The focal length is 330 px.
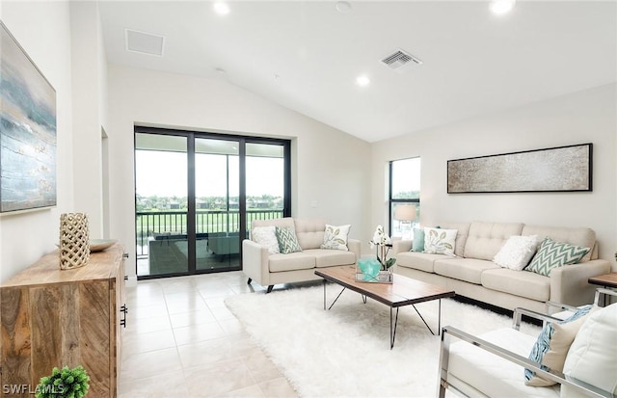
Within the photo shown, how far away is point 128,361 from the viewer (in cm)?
251

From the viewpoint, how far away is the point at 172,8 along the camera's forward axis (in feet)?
11.2

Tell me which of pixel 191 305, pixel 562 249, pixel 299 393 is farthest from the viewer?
pixel 191 305

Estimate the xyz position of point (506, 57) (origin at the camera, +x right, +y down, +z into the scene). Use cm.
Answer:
(192, -137, 315)

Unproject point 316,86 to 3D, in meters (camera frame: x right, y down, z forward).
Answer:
(0.12, -1.61, 4.64)

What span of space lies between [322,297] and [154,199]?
10.0 feet

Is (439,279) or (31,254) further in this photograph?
(439,279)

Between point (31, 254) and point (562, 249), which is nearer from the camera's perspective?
point (31, 254)

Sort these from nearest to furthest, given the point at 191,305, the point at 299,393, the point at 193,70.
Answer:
the point at 299,393 < the point at 191,305 < the point at 193,70

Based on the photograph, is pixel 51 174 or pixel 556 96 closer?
pixel 51 174

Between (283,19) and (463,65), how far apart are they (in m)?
1.92

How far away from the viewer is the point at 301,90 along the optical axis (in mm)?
4895

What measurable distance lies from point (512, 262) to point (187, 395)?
335cm

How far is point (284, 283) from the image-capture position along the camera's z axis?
4.53 m

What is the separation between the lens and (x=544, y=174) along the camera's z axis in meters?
3.71

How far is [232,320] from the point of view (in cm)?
335

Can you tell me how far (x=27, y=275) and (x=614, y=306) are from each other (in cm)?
260

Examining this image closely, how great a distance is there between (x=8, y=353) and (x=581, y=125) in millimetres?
4817

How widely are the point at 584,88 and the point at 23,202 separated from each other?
4783mm

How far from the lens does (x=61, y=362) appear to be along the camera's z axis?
1.43m

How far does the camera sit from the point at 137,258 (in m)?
5.02

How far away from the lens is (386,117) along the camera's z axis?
511cm

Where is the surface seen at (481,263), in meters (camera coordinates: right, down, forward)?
(2.03, 0.76, 3.81)
